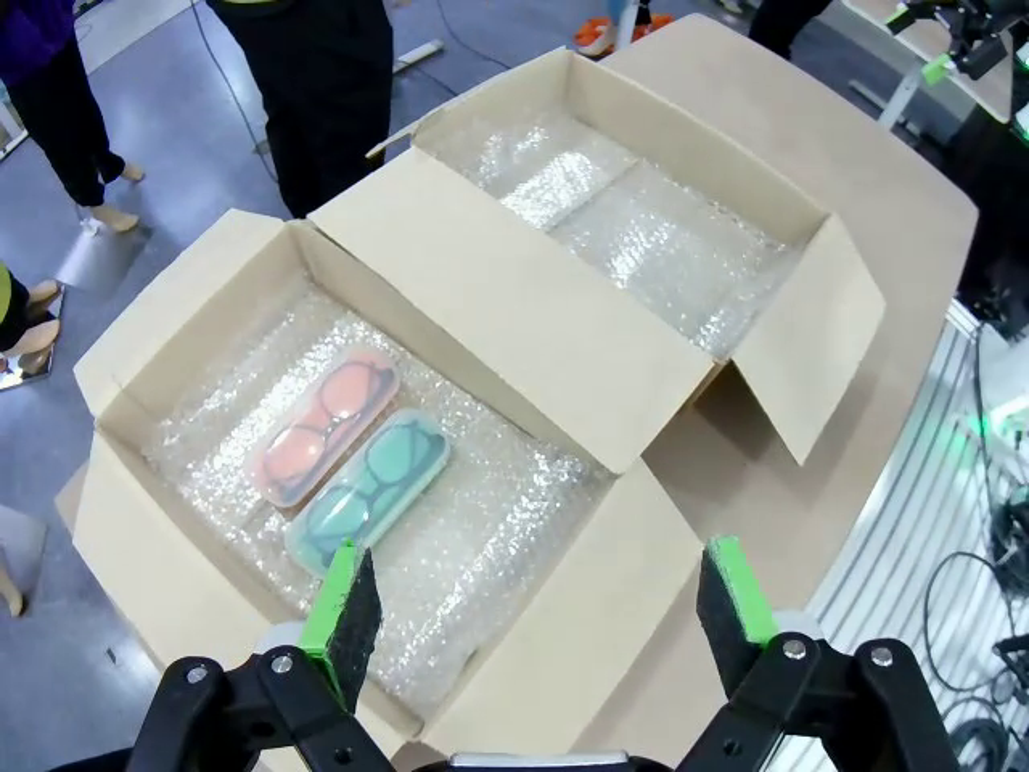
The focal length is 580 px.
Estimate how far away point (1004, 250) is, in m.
1.483
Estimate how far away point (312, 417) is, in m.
0.510
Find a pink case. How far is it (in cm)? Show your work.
Pixel: (323, 425)
Opposite edges: (265, 499), (379, 363)
Size in the image = √((379 − 265)² + (499 − 363)²) = 177 px
Actual size ≈ 16.2 cm
Depth = focal length × actual size ÷ size in the image = 580 × 16.2 ÷ 177 = 53.1 cm
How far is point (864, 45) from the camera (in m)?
2.457
